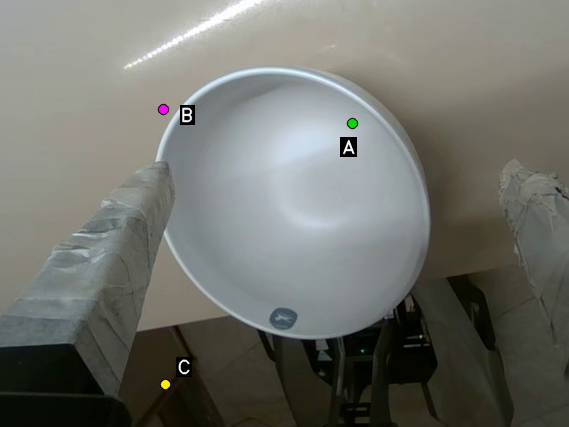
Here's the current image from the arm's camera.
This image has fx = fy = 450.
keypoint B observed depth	9.6 inches
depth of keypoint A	7.7 inches
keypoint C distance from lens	65.1 inches
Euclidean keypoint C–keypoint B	63.0 inches
